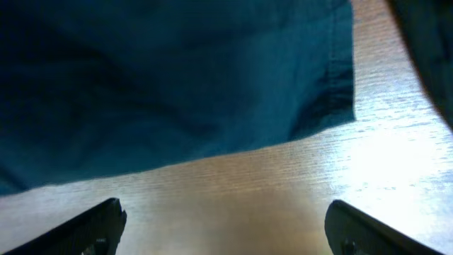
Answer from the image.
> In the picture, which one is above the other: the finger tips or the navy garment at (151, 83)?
The navy garment at (151, 83)
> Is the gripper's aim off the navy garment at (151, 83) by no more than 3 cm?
No
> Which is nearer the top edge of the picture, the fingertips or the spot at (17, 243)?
The fingertips
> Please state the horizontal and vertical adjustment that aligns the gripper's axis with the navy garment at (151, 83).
5.1 cm left and 3.2 cm up
